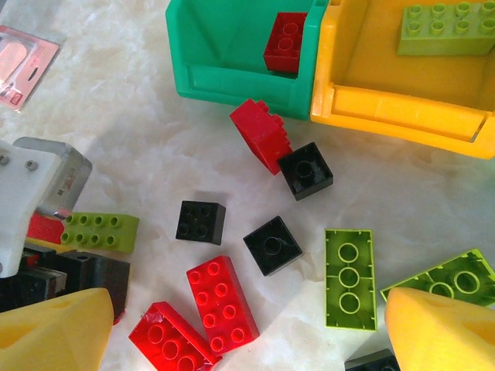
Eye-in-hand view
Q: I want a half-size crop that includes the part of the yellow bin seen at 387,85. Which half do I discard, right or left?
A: left
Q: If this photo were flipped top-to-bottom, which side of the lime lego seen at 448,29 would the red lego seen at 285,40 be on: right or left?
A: left
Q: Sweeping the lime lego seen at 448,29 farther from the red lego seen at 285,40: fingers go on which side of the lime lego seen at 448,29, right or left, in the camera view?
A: left
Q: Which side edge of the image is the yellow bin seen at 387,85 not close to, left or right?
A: left
